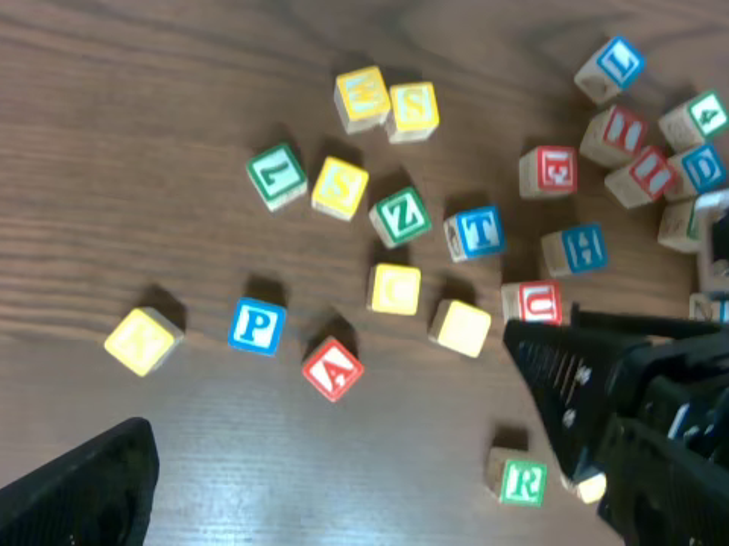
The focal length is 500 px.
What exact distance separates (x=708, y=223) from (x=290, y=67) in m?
0.286

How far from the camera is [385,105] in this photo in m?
0.331

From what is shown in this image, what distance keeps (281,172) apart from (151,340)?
133 millimetres

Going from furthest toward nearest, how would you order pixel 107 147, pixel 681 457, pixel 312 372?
pixel 107 147 > pixel 312 372 > pixel 681 457

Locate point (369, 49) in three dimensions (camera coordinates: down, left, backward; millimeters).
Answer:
(-166, -4, -364)

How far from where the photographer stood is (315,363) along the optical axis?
1.039 feet

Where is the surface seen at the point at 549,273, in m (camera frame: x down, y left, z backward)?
(0.001, -0.141, -0.371)

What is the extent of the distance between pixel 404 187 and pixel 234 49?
6.13 inches

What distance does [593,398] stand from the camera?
0.622ft

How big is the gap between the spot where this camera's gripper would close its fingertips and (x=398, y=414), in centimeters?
26.7

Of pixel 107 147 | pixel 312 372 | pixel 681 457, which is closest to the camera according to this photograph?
pixel 681 457

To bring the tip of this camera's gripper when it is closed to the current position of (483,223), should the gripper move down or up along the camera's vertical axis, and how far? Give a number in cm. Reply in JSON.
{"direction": "up", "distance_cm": 6.8}

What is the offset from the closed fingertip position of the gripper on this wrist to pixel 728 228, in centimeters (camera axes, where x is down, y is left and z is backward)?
(-4.9, -12.3, -6.8)

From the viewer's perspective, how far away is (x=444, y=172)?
1.199 ft

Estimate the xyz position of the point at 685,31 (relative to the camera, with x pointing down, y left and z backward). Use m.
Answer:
(-0.201, -0.266, -0.397)

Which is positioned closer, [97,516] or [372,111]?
[97,516]

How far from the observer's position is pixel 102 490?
0.080 meters

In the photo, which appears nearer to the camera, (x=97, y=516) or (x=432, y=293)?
(x=97, y=516)

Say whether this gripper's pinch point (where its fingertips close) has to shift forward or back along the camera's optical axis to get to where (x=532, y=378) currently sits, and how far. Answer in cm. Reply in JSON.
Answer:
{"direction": "forward", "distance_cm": 13.8}

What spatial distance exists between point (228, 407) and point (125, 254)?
12.5 centimetres

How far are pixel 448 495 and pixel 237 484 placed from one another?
149mm

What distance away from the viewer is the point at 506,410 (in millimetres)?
362

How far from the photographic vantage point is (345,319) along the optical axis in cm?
35.1

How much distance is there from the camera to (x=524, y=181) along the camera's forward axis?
14.31 inches

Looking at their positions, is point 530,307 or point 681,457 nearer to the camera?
point 681,457

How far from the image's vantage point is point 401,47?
36.7 cm

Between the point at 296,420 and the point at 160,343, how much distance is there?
0.105 m
